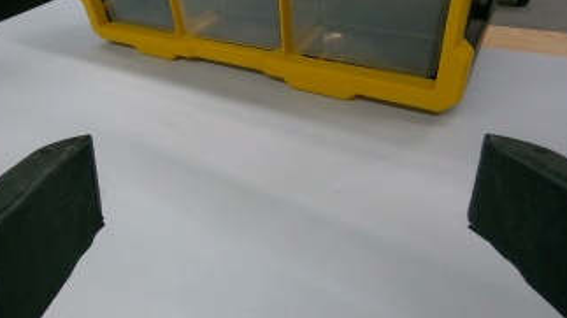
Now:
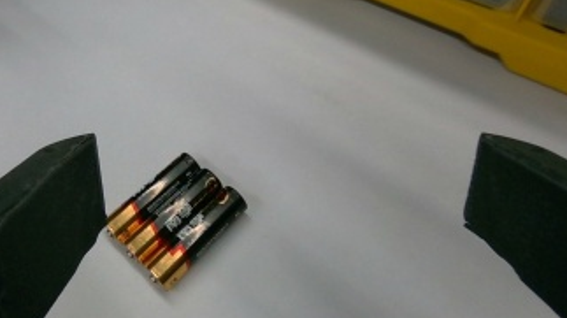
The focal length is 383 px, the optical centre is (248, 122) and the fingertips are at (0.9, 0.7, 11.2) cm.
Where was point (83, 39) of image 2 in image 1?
out of view
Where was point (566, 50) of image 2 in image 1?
[315, 67]
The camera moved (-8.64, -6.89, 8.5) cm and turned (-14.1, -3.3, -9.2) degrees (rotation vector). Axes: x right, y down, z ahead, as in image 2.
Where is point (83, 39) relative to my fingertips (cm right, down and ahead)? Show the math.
Match in image 1: out of view, so can't triangulate
Estimated depth ≈ 26.6 cm
Right of the camera = (x − centre x) × depth ÷ focal length = (83 − 248) × 26.6 ÷ 383 = -11.5 cm
Down from the camera = (y − centre y) × depth ÷ focal length = (39 − 122) × 26.6 ÷ 383 = -5.8 cm
From the fingertips = (right, down, depth) − fingertips = (-11.5, -5.8, 26.6) − (0.9, 0.7, 11.2) = (-12.4, -6.5, 15.4) cm
Between the fingers? no
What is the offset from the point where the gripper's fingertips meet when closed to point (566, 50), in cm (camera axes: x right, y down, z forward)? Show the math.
Match in image 1: (315, 67)
Lens distortion: small
Without the rotation = (315, 67) rotated by (14.1, 3.3, 9.2) degrees = (360, -21)
Shift in x = 360 − 566 = -206 px
Pixels from centre = 360 − 248 = 112 px
Depth = (focal length × move right − pixels from centre × move ahead) ÷ shift = (383 × (-8.64) − 112 × 8.5) ÷ (-206) = (-3309.12 − 952) ÷ (-206) = -4261.12 ÷ (-206) = 20.7 cm
Right of the camera ≈ 17.4 cm
Down from the camera ≈ -4.0 cm
From the fingertips = (right, down, depth) − fingertips = (17.4, -4.0, 20.7) − (0.9, 0.7, 11.2) = (16.5, -4.7, 9.5) cm
Between the fingers? no
